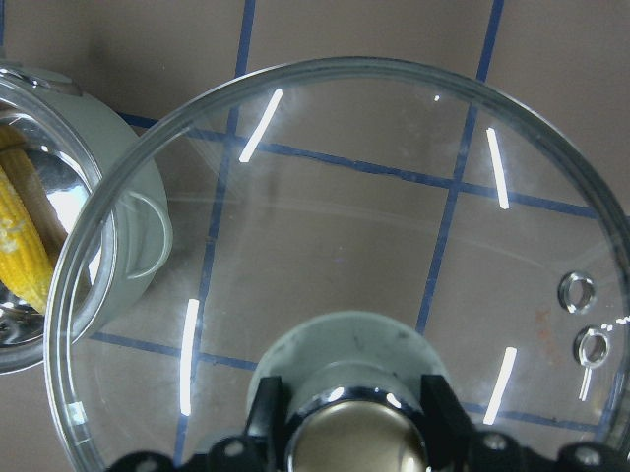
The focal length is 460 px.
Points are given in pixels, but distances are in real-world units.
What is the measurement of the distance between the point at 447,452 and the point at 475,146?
38.4cm

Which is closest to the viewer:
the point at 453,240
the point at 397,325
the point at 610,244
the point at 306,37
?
the point at 397,325

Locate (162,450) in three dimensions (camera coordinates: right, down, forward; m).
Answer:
(-0.165, 0.230, 0.490)

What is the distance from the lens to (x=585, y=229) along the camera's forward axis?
45.3cm

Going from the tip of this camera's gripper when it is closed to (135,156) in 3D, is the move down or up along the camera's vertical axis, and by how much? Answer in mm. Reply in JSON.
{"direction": "up", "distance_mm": 89}

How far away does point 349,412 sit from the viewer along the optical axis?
12.6 centimetres

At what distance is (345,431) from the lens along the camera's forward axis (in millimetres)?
125

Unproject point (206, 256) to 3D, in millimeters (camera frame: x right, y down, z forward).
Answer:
(-117, 21, 483)

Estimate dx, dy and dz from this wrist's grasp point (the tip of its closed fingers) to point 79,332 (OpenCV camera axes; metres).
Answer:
(-0.195, 0.017, 0.193)

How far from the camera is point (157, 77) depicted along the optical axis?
454 mm

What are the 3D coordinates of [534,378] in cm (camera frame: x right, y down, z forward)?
(22.4, 14.7, 47.2)

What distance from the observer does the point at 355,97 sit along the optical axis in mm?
451

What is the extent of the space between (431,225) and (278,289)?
0.574 feet

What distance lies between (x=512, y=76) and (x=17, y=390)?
62.8cm

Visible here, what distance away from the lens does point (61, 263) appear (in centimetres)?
18.3

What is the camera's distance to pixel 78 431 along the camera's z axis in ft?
0.620

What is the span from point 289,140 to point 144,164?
0.940 feet

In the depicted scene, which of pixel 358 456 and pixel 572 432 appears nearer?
pixel 358 456

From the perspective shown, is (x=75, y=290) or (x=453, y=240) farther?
(x=453, y=240)

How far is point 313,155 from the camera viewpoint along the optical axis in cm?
46.3

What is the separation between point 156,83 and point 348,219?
0.237m

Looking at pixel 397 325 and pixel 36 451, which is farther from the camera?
pixel 36 451

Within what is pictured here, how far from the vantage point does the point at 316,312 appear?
19.37 inches

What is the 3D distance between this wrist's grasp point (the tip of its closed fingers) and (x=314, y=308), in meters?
0.332

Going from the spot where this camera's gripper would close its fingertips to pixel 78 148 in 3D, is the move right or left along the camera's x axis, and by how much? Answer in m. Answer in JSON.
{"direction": "left", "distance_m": 0.188}

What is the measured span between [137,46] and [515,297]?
1.498 feet

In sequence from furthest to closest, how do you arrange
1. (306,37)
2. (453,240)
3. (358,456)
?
(453,240) → (306,37) → (358,456)
